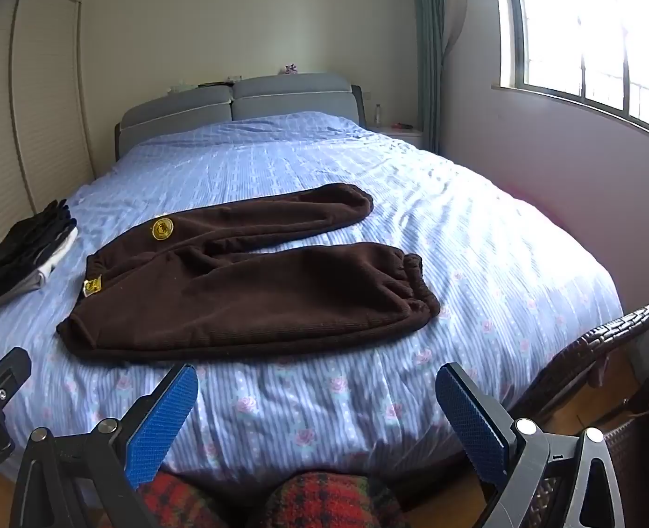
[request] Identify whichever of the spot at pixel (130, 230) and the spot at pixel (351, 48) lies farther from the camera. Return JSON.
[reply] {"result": "spot at pixel (351, 48)"}
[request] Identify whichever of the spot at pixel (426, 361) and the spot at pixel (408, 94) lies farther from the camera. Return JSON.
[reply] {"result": "spot at pixel (408, 94)"}
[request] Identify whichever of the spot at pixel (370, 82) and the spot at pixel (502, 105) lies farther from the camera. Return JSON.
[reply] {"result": "spot at pixel (370, 82)"}
